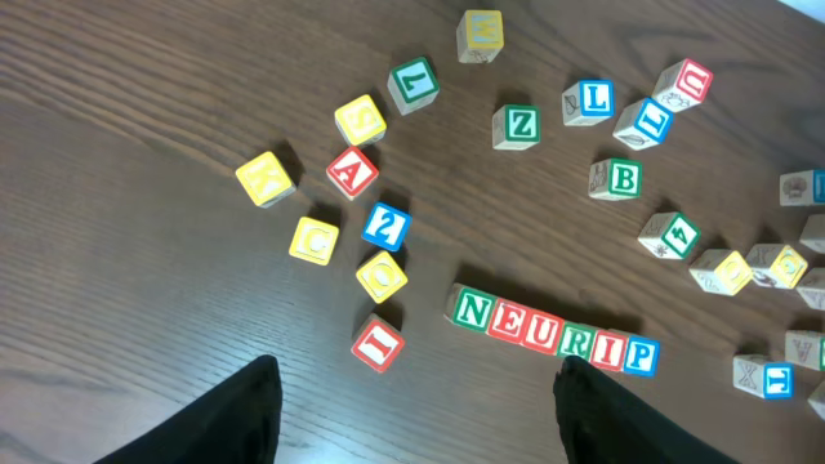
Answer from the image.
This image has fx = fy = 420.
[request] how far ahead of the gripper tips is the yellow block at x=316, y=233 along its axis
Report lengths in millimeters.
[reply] The yellow block at x=316, y=233 is 206 millimeters ahead.
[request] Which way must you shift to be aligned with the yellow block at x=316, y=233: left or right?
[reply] I'm going with left.
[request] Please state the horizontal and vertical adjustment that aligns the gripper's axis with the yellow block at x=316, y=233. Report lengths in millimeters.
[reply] Go 73 millimeters to the left and 65 millimeters down.
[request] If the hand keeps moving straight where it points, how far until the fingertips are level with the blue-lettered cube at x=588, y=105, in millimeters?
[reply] 286 millimeters ahead.
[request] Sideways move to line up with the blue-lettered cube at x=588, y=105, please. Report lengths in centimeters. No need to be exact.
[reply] Just about 14 centimeters to the right.
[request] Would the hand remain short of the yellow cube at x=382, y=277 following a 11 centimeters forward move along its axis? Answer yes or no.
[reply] yes
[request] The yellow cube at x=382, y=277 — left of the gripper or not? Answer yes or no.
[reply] yes
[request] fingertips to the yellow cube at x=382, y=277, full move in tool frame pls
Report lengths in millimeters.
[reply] The fingertips will meet the yellow cube at x=382, y=277 after a gripper-frame move of 25 millimeters to the left, 98 millimeters down and 199 millimeters forward.
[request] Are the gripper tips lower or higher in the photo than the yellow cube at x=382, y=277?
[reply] In the photo, the gripper tips appear lower than the yellow cube at x=382, y=277.
